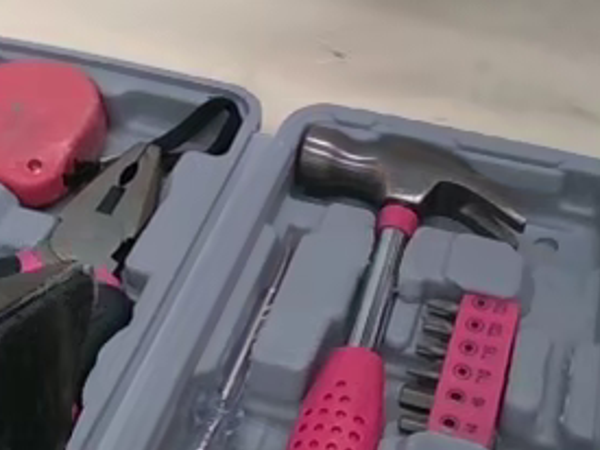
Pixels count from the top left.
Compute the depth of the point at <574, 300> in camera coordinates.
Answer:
24.5 centimeters
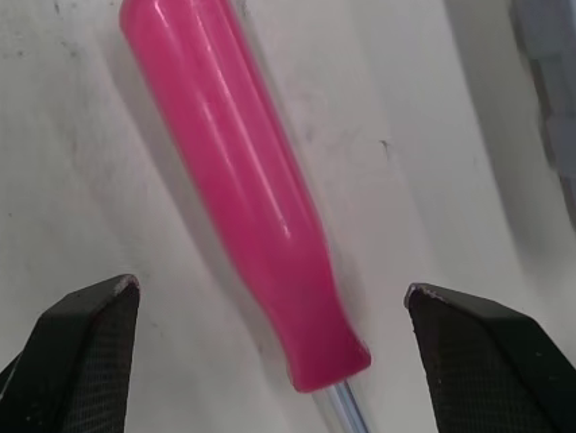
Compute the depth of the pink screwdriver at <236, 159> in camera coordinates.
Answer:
9.5 centimeters
